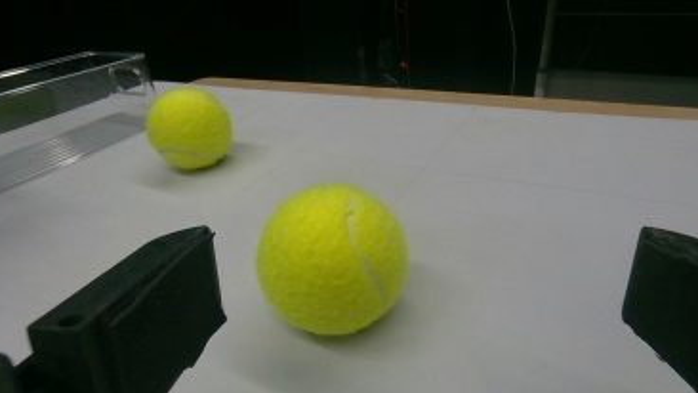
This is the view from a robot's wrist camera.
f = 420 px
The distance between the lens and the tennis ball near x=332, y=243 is 15.7 cm.
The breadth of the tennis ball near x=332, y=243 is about 6.2 cm.
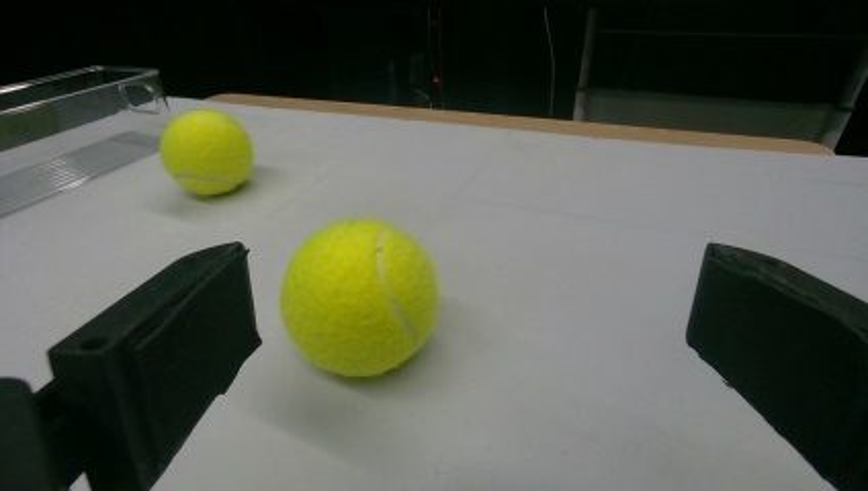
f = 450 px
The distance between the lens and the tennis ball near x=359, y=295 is 16.1 cm.
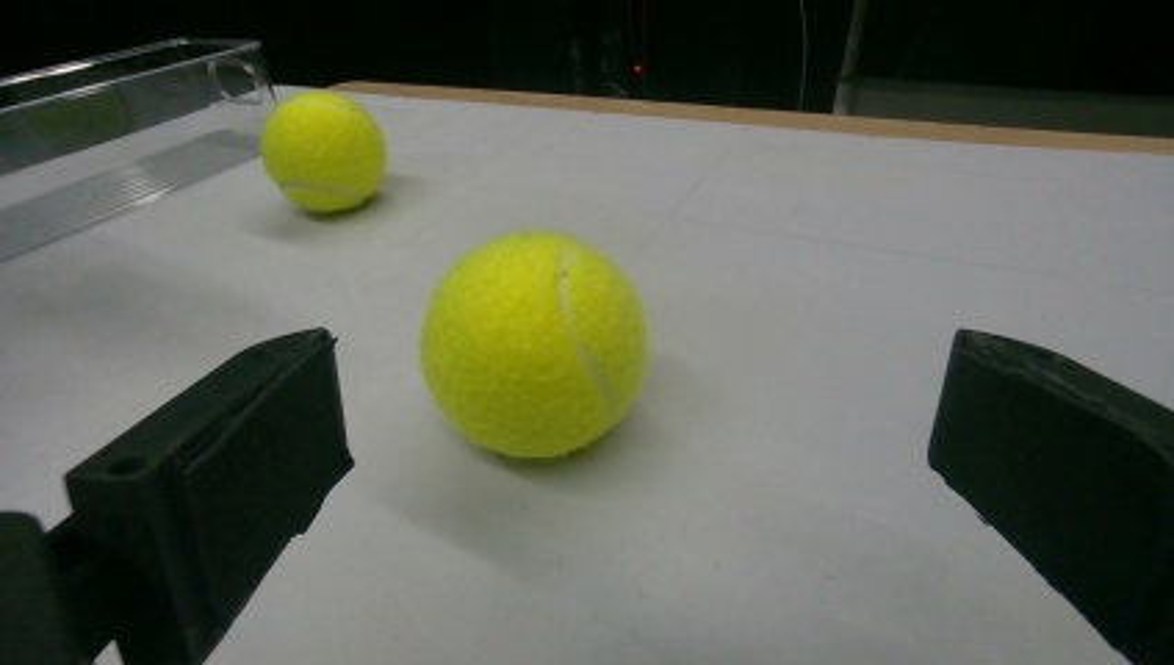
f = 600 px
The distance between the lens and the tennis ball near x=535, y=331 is 15.0 cm.
